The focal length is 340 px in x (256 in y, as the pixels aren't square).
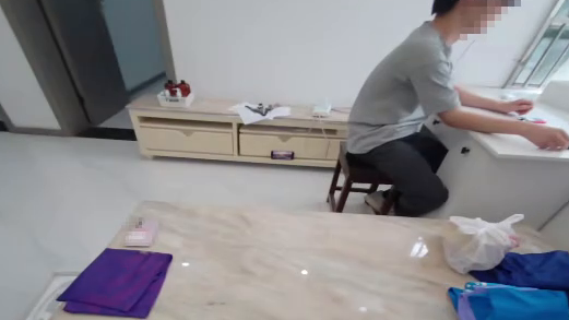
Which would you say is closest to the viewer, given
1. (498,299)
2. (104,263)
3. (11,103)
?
(498,299)

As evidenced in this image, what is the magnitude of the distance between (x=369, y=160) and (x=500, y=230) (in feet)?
2.507

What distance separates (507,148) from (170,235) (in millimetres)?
1164

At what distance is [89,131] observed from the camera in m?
3.214

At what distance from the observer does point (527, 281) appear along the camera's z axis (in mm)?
787

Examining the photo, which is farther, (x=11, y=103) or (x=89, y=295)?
(x=11, y=103)

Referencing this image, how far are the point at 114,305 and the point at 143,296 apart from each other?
65 millimetres

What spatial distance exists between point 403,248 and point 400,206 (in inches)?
27.28

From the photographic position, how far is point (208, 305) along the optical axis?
0.688 metres

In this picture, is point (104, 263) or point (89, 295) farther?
point (104, 263)

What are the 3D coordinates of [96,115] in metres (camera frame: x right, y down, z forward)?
(-1.603, -0.472, 3.214)

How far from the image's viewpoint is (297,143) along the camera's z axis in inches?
95.57

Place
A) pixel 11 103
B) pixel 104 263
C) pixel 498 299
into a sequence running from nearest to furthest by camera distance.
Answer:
1. pixel 498 299
2. pixel 104 263
3. pixel 11 103

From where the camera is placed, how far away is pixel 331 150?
2.347 metres

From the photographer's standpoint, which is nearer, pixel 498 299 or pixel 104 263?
pixel 498 299

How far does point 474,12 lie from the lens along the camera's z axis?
1.426m

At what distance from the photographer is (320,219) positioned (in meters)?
1.086

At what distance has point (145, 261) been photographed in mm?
809

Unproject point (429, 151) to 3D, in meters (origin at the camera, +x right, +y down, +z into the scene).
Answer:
(0.649, -0.041, 1.633)

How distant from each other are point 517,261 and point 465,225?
20.6 cm

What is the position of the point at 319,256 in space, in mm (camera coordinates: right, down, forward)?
(98, 342, 883)

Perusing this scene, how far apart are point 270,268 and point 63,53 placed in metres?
2.779

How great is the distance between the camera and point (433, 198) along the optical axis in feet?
4.734
